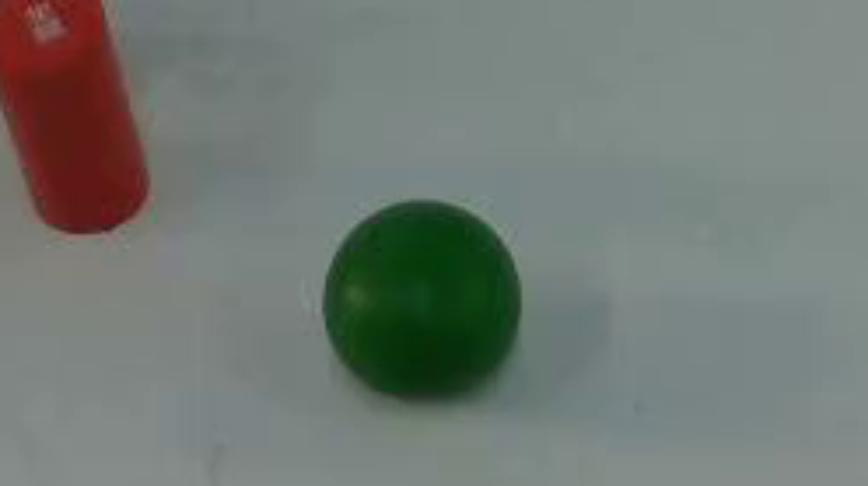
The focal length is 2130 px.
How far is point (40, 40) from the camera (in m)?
0.47
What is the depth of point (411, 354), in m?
0.46
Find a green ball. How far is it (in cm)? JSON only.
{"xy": [425, 291], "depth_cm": 45.5}
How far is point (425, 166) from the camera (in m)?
0.52
